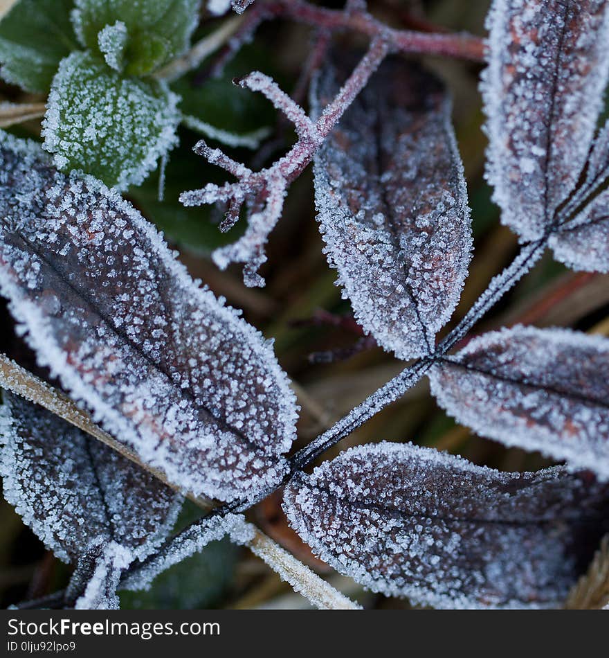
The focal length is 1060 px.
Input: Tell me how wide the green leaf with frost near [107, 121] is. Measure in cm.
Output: 1.6
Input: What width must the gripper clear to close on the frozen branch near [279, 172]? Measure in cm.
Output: 1.2
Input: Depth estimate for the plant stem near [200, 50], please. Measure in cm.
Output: 14.8
